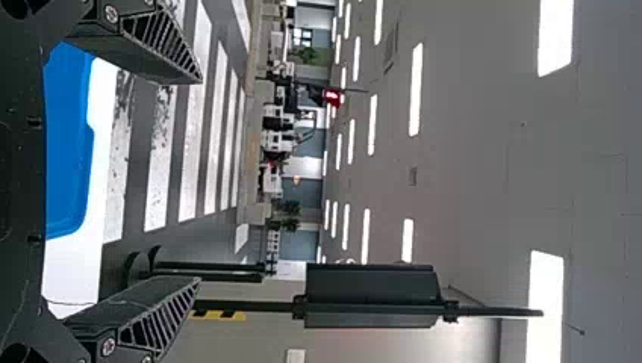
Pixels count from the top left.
Relative to the camera, pixel x=532, y=209 sits at a depth of 2.19 metres.
The estimated depth of pixel x=586, y=274 from the camera is 1.74 metres.
Looking at pixel x=289, y=105 and pixel x=514, y=274, the camera sits closer to pixel x=514, y=274.
The camera is separated from pixel x=444, y=135 by 3.59 metres.
The camera sees pixel x=308, y=197 at a depth of 12.02 metres.
From where the picture was taken, pixel x=265, y=23 is about 7.05 metres away.
Going straight from pixel x=308, y=197 to pixel x=289, y=105 covers 3.78 metres.
